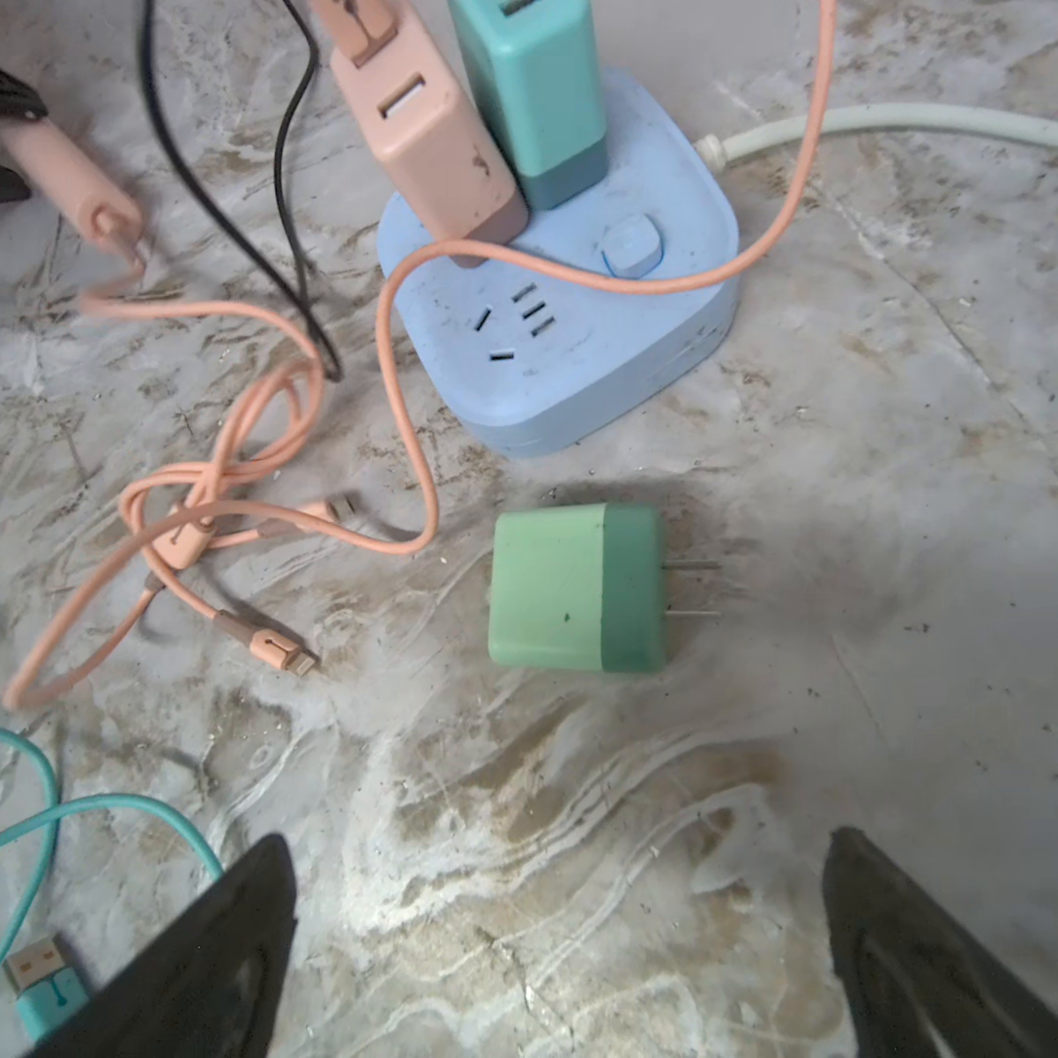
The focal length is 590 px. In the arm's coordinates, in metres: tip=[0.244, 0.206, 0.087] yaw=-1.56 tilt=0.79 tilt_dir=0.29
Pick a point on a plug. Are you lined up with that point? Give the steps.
Plug: at (48, 986)
Where the gripper would land if lowered straight down: (635, 802)
Error right in the picture ≈ -0.185 m
Error up in the picture ≈ -0.056 m
Picture right, in the arm's axes = (cos(yaw), sin(yaw)) = (cos(-1.56), sin(-1.56)) = (0.011, -1.000)
Picture up, in the arm's axes = (-sin(yaw), cos(yaw)) = (1.000, 0.011)
Move = error right × picture right + error up × picture up = -0.185 × (0.011, -1.000) + (-0.056) × (1.000, 0.011) = (-0.058, 0.184) m
New position = tip + move = (0.244, 0.206) + (-0.058, 0.184) = (0.186, 0.390) m
Length of the move = √((-0.058)² + 0.184²) = 0.193 m
Lined up (within 0.02 m)? 0.193 ≥ 0.02, so no
